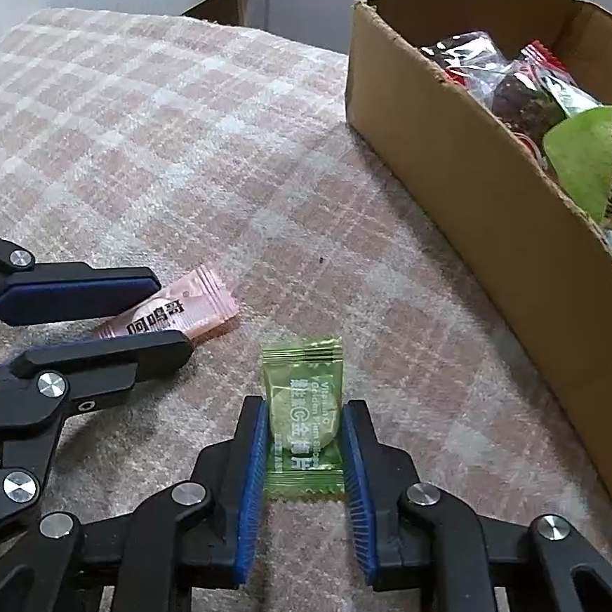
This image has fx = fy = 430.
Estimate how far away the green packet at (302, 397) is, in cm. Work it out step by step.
Physical size ≈ 4.7 cm
Opposite edges: (301, 340), (306, 496)
Size in pixels = √((306 - 301)² + (496 - 340)²) = 156 px
Depth = focal length · physical size / size in pixels = 430 · 4.7 / 156 = 13.0 cm
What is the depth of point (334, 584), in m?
0.104
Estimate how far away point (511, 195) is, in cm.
10.7
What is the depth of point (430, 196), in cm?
15.1
